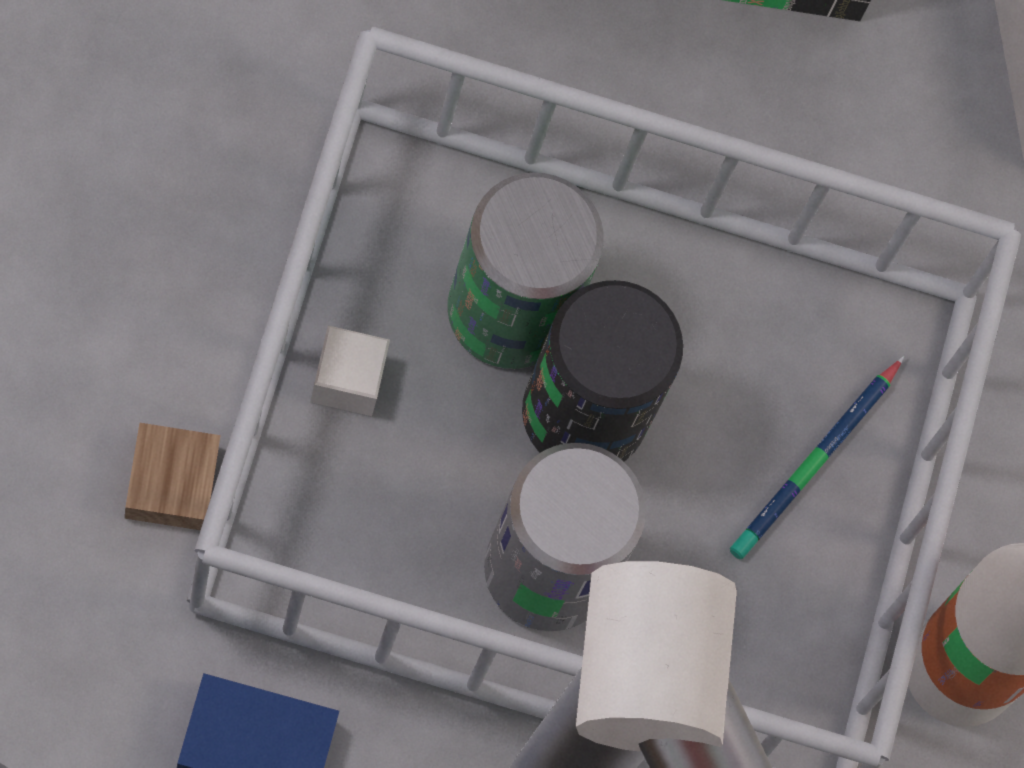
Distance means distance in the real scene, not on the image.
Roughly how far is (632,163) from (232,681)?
339mm

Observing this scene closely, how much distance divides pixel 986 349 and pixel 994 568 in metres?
0.135

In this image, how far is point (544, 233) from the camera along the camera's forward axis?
1.901m

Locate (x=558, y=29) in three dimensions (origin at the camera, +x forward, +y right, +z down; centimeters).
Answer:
(206.8, 2.5, -19.0)

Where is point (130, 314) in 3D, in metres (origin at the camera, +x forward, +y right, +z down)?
(1.991, -0.197, -0.036)

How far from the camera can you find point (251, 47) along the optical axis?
2.044 meters

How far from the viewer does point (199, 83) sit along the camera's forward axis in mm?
2034

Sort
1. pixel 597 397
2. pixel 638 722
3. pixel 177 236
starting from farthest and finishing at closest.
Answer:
pixel 177 236 > pixel 597 397 > pixel 638 722

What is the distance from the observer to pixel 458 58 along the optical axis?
1938 millimetres

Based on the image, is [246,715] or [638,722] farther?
[246,715]

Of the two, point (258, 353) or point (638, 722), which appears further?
point (258, 353)

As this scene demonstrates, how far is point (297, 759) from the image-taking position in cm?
190.6

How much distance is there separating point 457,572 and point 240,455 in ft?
0.530

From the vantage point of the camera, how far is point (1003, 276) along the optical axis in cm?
193.7

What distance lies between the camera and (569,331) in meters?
1.887

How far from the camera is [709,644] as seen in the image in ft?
4.409

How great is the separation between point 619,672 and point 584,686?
0.019 m
